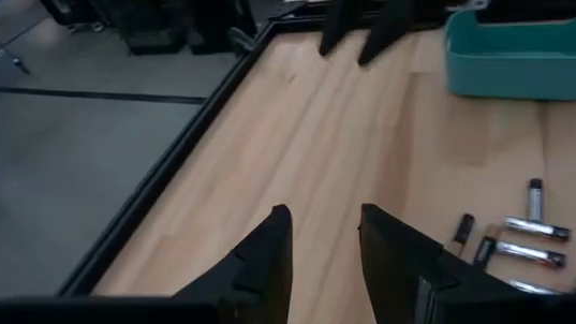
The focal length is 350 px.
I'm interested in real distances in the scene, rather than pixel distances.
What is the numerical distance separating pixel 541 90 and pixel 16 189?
2.443m

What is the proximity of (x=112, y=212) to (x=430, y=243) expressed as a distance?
179.2cm

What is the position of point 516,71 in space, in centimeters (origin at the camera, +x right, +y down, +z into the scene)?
(22.8, -9.1, 34.4)

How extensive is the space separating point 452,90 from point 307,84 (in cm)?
19.0

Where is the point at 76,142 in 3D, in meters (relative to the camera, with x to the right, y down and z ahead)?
(-1.315, -0.123, 2.145)

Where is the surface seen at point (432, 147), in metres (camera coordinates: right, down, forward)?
(0.150, -0.015, 0.360)

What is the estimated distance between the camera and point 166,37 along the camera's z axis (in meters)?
2.609

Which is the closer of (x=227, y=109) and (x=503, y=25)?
(x=503, y=25)

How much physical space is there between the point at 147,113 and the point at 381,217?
89.86 inches

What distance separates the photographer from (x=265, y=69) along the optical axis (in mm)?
550

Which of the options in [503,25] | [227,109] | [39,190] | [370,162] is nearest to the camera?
[370,162]

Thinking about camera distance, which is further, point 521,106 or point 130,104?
point 130,104

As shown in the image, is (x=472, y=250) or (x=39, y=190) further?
(x=39, y=190)

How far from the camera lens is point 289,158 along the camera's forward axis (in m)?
0.402

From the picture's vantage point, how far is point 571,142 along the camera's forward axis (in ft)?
1.057

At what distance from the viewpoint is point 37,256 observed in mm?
1565

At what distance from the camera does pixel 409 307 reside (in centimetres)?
6.9

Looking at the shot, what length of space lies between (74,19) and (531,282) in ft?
13.863

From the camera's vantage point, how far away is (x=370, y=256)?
91 millimetres

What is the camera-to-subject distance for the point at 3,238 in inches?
67.32

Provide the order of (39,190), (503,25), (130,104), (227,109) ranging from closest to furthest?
(503,25) → (227,109) → (39,190) → (130,104)

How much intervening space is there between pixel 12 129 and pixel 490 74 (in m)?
3.089

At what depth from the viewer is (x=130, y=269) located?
352 mm
